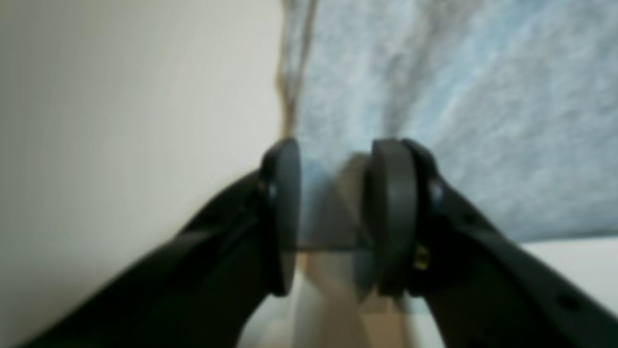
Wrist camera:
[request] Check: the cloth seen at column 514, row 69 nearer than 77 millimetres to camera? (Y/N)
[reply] N
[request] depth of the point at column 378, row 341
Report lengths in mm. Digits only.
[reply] 112
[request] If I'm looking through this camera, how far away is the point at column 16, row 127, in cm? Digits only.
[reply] 20.0
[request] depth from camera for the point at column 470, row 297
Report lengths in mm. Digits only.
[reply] 73
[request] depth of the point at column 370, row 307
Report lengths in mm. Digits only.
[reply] 115
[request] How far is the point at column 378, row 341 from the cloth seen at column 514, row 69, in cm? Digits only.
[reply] 9.6
